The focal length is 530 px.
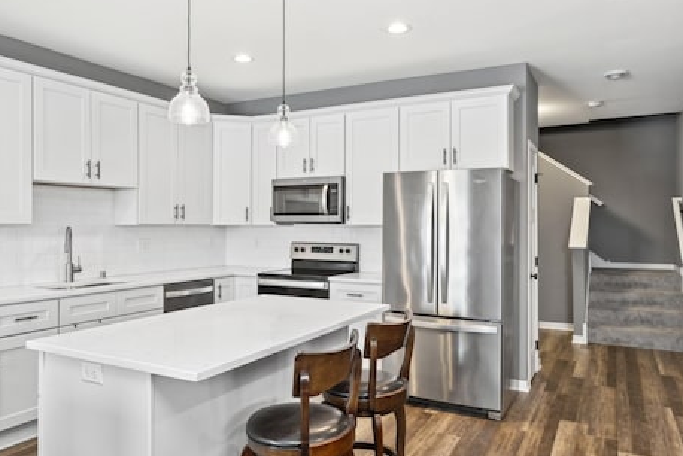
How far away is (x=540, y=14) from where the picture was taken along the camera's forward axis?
337 cm

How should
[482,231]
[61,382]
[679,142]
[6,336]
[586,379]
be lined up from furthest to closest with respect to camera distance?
[679,142], [586,379], [482,231], [6,336], [61,382]

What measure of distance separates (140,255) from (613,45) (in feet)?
13.9

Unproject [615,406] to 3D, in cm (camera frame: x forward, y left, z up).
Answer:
(401, -206, -135)

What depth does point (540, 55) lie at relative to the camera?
13.7 ft

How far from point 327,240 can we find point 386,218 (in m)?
1.24

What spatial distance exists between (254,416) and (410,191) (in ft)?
7.92

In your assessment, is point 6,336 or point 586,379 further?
point 586,379

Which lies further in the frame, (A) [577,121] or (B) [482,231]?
(A) [577,121]

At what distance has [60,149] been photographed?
12.4ft

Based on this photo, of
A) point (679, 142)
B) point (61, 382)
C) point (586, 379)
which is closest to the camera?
point (61, 382)

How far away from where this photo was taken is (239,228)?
5.76 meters

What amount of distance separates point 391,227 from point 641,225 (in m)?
5.16

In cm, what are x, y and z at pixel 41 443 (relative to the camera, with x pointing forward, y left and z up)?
(201, 117, -84)

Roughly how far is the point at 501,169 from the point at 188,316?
2378 mm

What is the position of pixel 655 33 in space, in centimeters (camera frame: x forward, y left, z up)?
(377, -219, 136)

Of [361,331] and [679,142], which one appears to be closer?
[361,331]

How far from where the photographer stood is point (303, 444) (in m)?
1.77

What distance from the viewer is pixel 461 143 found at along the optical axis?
4.25 metres

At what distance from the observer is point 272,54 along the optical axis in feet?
13.5

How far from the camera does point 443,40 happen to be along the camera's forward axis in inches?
151

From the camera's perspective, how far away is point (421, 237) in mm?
3961

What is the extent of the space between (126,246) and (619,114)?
19.4 ft
